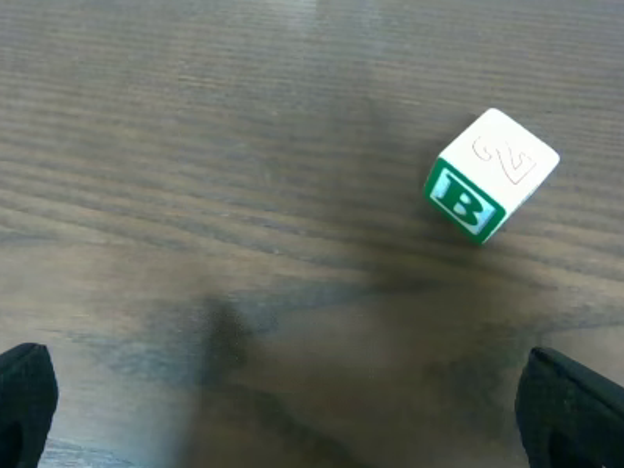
How far must the end effector travel sideways and vertically to aim directly at the block at [491, 168]? I need it in metres. Use signs: + is left and down.
[-0.071, -0.005]

How far ahead of your fingertips is the block at [491, 168], counting only the way the gripper faces? I need it in metres.
0.087

